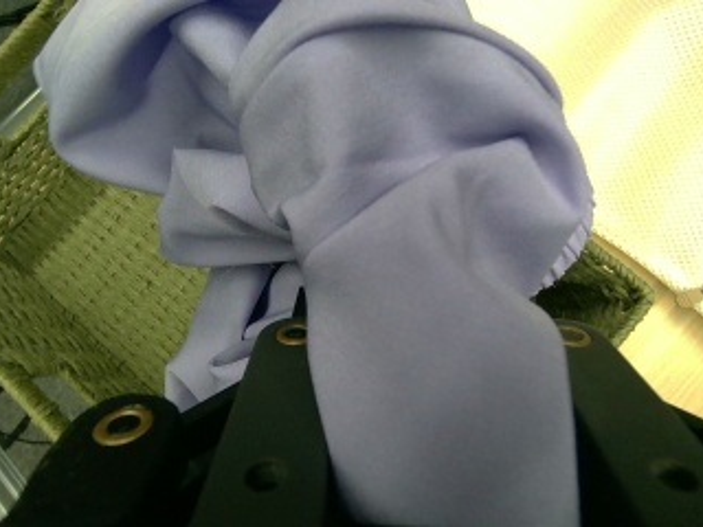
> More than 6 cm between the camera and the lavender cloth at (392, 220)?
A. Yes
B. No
A. Yes
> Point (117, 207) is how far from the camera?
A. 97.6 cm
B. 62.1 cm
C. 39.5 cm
C. 39.5 cm
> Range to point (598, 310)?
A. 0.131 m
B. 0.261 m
B. 0.261 m
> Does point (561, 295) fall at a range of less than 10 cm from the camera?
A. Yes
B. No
B. No
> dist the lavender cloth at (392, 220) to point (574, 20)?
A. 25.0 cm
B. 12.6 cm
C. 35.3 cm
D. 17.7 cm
C. 35.3 cm
